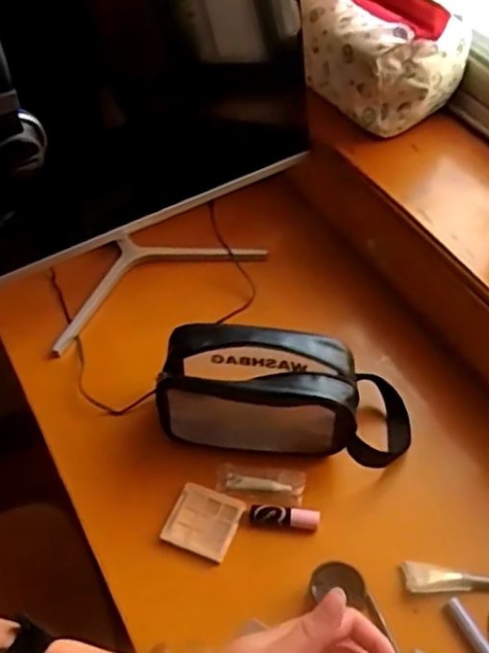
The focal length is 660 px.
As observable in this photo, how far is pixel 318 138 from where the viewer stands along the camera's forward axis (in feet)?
2.946

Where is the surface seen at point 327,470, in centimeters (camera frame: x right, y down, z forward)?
(9.2, 16.4, 72.5)

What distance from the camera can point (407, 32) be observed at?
0.810 meters

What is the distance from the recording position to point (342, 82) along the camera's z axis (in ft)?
2.884

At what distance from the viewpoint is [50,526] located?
3.425ft

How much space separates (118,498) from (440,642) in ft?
1.178

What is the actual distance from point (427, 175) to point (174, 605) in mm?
593

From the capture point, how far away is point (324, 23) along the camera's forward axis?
2.862ft

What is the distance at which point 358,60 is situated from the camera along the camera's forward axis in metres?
0.836

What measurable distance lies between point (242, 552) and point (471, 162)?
1.830 feet

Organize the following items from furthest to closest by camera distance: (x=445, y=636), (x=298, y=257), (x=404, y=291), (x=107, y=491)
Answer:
1. (x=298, y=257)
2. (x=404, y=291)
3. (x=107, y=491)
4. (x=445, y=636)

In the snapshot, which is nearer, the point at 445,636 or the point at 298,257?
the point at 445,636

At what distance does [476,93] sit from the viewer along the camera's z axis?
0.894m

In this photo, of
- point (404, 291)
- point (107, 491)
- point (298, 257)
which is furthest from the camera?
point (298, 257)

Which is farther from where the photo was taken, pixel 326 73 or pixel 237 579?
pixel 326 73

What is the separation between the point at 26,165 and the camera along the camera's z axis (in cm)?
69.2

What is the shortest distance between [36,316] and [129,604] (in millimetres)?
388

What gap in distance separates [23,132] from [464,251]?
49.1cm

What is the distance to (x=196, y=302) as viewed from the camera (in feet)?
3.130

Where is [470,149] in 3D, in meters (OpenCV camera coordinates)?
(0.289, -0.222, 0.876)

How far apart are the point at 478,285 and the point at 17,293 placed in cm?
56.0

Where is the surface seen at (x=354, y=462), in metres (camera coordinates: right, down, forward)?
(0.124, 0.156, 0.737)

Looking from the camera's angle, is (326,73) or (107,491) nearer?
(107,491)
